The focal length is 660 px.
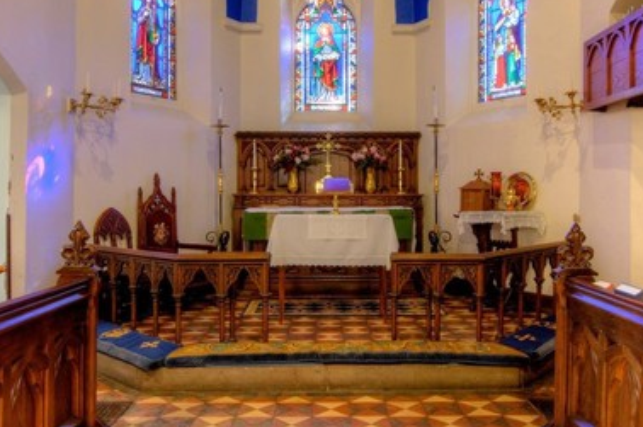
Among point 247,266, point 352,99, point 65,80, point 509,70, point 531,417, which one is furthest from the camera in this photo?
point 352,99

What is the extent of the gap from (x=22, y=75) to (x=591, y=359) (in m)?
5.34

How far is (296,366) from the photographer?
514 cm

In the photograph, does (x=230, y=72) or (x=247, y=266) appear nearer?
(x=247, y=266)

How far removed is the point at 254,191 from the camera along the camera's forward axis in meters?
10.1

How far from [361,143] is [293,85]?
5.64 ft

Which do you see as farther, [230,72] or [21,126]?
[230,72]

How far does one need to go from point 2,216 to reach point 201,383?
2753 mm

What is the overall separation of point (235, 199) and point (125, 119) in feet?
7.53

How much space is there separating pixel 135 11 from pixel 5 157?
3076 mm

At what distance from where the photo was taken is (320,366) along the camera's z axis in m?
5.15

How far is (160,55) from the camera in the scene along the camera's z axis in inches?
358

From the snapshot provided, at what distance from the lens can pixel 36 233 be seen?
6.53 m

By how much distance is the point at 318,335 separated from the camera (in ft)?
19.8

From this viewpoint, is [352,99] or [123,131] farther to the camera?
[352,99]

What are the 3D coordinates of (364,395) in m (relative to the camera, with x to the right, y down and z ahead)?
(0.33, 1.36, 5.05)

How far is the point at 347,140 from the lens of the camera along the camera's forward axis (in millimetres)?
10278

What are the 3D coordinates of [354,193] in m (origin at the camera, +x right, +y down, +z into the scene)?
(0.49, -0.31, 9.67)

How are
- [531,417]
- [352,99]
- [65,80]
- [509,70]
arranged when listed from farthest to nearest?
[352,99]
[509,70]
[65,80]
[531,417]

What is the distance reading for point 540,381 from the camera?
5255mm

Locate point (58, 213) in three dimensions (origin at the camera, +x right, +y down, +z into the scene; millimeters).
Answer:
(-2701, -9, 6920)

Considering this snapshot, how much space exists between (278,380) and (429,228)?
545 cm

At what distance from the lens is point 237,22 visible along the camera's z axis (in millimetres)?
10365
